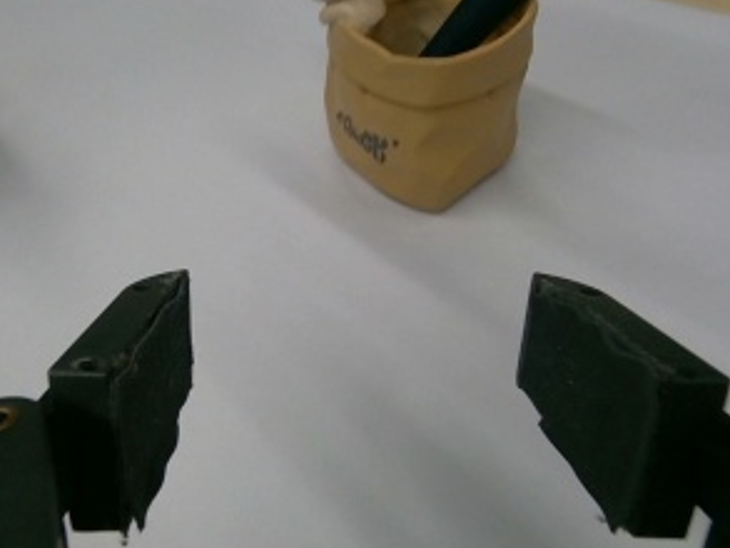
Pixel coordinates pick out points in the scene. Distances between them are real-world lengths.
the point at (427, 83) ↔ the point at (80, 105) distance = 9.7 inches
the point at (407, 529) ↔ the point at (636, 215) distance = 6.0 inches
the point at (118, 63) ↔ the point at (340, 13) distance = 8.7 inches
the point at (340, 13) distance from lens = 7.7 inches
